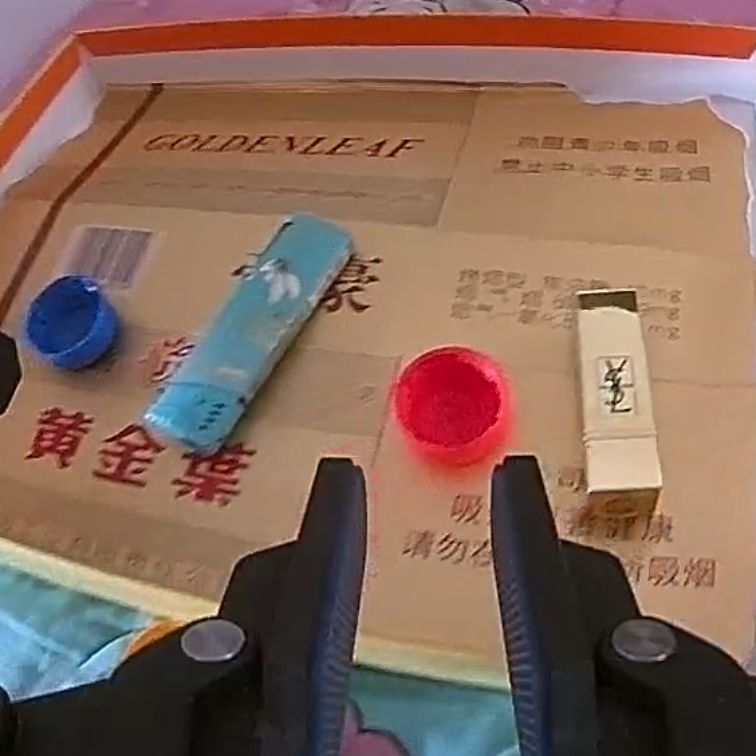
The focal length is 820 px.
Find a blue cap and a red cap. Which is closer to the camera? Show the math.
Blue cap: at (70, 322), depth ≈ 25.2 cm
Red cap: at (451, 386), depth ≈ 22.2 cm
Comparison: 22.2 < 25.2
Closer: red cap
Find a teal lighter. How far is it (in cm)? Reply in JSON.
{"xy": [251, 333], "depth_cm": 23.5}
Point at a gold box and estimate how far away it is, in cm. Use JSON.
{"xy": [617, 390], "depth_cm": 20.2}
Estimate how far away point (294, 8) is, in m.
0.390
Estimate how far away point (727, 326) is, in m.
0.229
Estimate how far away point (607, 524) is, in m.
0.197
